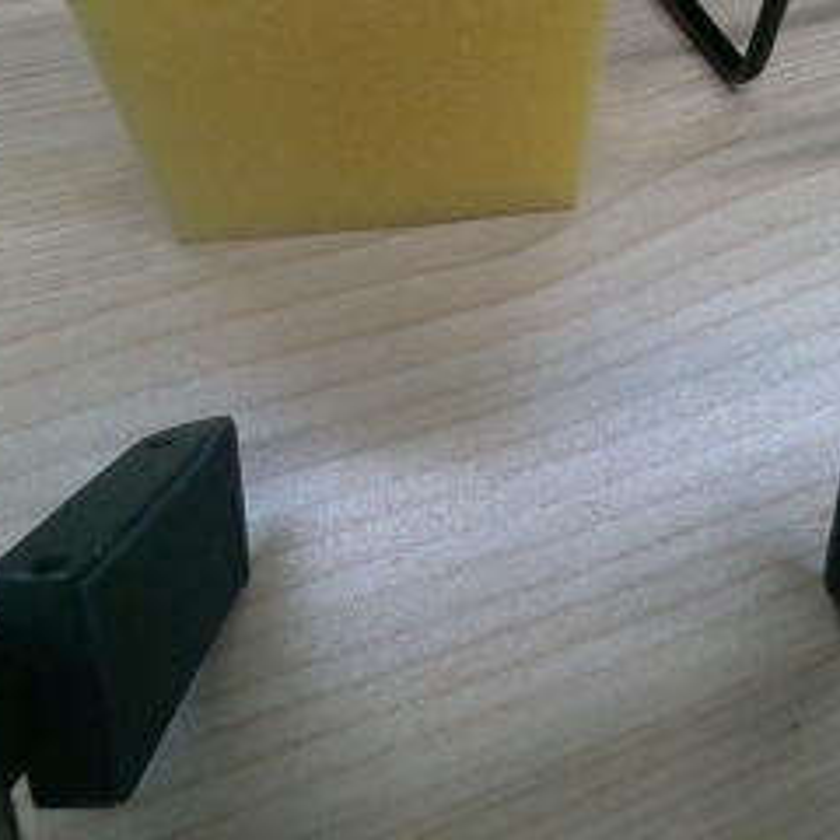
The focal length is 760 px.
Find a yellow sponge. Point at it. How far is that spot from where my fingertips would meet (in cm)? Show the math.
Where the fingertips would meet: at (530, 471), depth ≈ 11.4 cm
Yellow sponge: at (327, 113), depth ≈ 10.9 cm
Ahead = object depth - fingertip depth = 10.9 - 11.4 = -0.5 cm
Right of the fingertips ≈ -3.0 cm
Down from the fingertips ≈ -5.2 cm
Total distance = √(ahead² + right² + down²) = √((-0.5)² + (-3.0)² + (-5.2)²) = 6.0 cm
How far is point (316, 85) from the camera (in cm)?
10.5
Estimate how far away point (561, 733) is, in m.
0.094
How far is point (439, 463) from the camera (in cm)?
11.1
